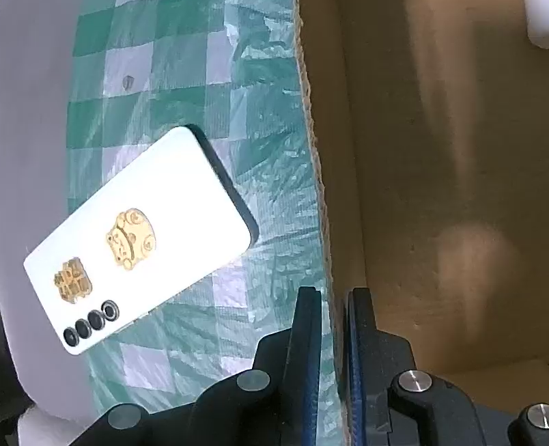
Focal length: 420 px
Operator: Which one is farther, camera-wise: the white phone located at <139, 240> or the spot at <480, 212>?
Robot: white phone located at <139, 240>
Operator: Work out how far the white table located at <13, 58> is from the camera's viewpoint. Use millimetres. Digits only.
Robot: 249
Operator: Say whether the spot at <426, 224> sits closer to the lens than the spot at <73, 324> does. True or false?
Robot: True.
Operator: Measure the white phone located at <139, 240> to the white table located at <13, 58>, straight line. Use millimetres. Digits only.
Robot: 176
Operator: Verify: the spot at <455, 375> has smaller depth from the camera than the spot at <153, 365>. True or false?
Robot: True.
